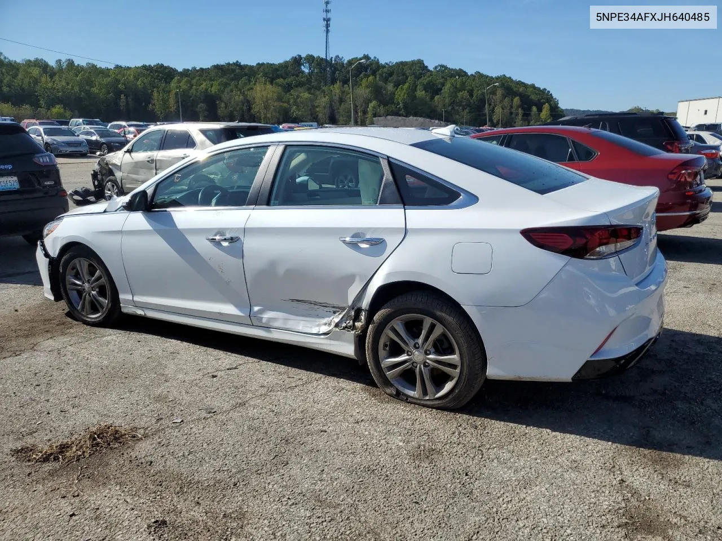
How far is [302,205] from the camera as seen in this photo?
3875mm

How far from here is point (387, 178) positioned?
360 centimetres

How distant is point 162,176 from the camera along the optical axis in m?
4.58

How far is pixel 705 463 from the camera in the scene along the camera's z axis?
9.34 ft

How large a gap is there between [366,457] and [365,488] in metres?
0.26

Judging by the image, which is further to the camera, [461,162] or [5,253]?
[5,253]

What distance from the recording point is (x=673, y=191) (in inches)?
279

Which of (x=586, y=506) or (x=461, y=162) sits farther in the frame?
(x=461, y=162)

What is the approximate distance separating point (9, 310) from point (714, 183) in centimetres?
1804

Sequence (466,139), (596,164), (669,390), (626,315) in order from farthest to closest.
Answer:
(596,164) → (466,139) → (669,390) → (626,315)

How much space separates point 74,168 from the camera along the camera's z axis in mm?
24719

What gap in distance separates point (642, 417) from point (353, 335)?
1.69 meters

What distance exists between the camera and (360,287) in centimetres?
355

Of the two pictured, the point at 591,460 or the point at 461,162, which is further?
the point at 461,162

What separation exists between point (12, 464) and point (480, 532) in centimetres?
232

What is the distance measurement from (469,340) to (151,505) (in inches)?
68.7

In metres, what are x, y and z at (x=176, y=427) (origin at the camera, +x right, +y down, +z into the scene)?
(-1.03, 0.88, 3.35)

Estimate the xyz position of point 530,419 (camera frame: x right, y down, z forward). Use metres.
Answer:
(0.95, 0.84, 3.36)

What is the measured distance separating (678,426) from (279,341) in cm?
242

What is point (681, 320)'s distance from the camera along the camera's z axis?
4859 millimetres

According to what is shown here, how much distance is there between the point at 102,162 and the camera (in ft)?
41.9

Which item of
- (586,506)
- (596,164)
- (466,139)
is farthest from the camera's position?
(596,164)

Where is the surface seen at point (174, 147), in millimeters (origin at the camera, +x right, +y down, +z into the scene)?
(-3421, -2255, 10977)
